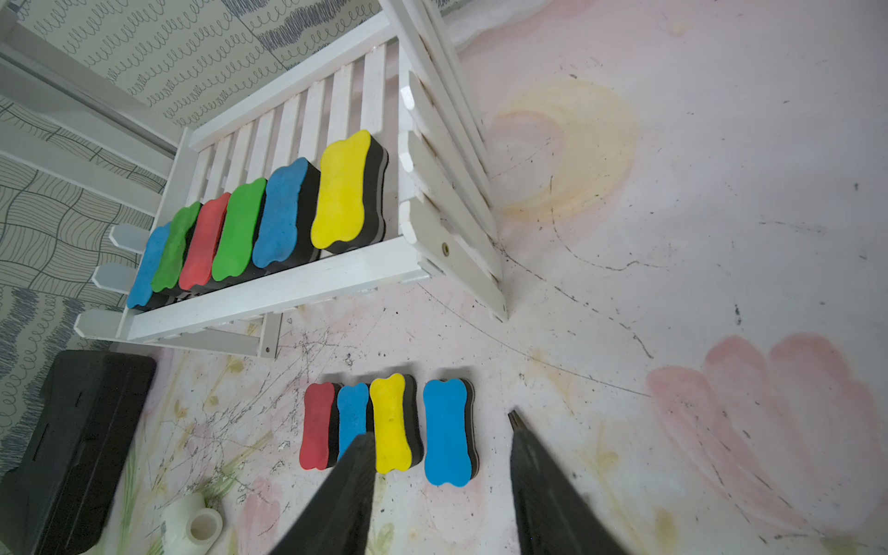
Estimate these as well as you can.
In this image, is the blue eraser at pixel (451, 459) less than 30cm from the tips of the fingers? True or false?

True

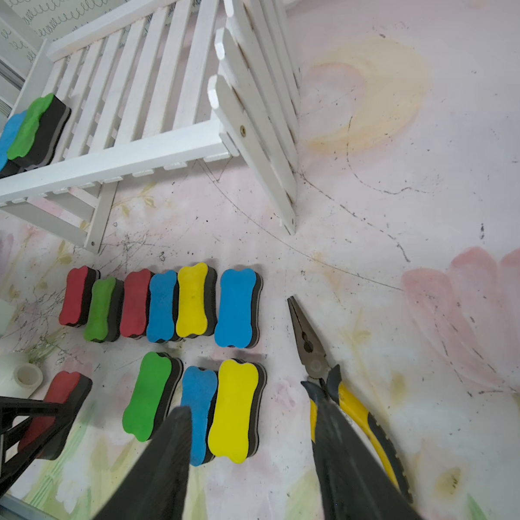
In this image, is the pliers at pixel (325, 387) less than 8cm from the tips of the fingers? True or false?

False

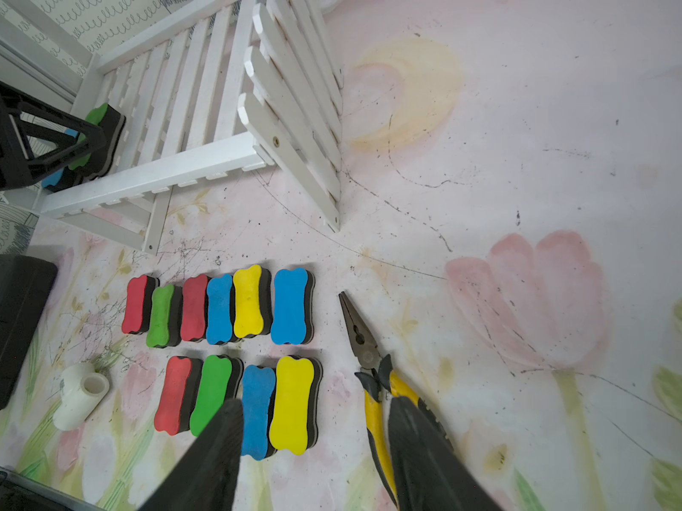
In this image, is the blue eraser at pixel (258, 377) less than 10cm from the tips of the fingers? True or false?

False

